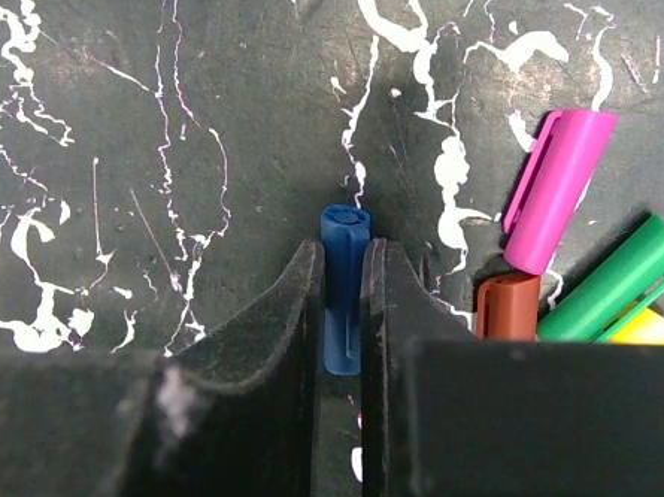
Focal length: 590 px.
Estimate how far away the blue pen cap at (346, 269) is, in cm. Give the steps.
Actual size ≈ 4.4 cm
Endpoints: (346, 205), (346, 375)
Size in the image = 375 − 205 = 170 px
Depth = focal length × actual size / size in the image = 590 × 4.4 / 170 = 15.3 cm
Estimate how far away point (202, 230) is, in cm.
15.5
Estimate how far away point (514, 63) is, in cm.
14.3
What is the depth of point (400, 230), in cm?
15.1
